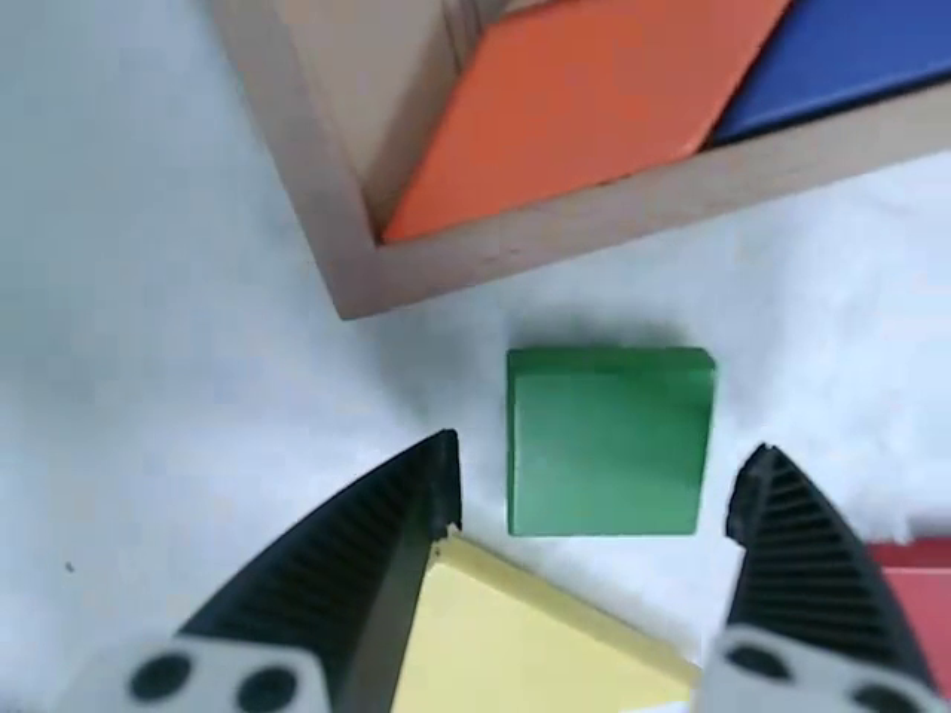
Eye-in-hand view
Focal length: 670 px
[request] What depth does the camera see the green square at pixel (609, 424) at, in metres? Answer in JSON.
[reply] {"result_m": 0.110}
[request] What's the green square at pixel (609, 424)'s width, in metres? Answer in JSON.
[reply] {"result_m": 0.033}
